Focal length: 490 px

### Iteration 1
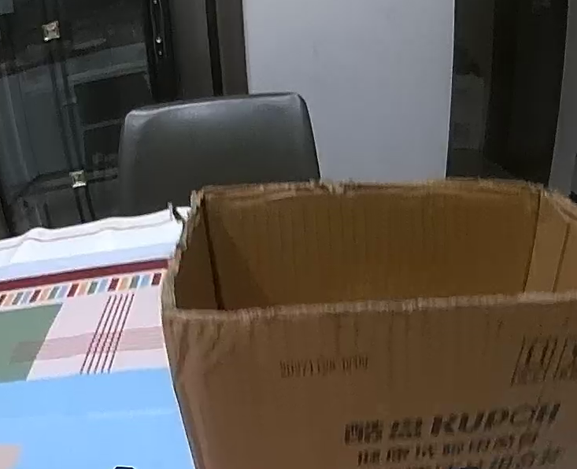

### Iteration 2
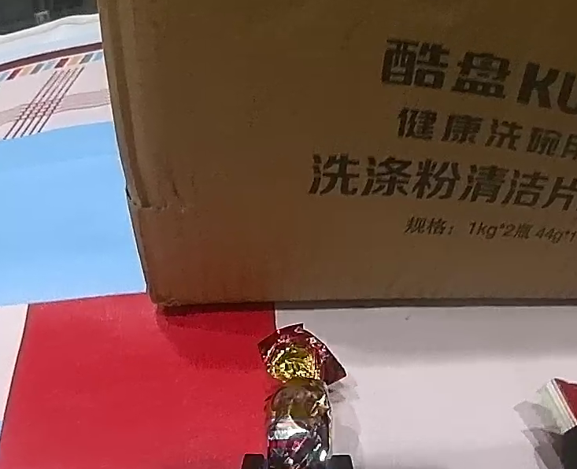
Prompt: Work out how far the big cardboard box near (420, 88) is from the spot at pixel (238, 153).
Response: ~1.9 inches

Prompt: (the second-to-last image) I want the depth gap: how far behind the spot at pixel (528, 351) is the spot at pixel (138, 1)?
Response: ~43.1 inches

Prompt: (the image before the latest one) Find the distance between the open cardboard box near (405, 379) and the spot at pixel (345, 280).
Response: ~5.6 inches

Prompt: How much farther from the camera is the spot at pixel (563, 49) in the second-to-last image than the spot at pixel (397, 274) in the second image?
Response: 83.0 inches

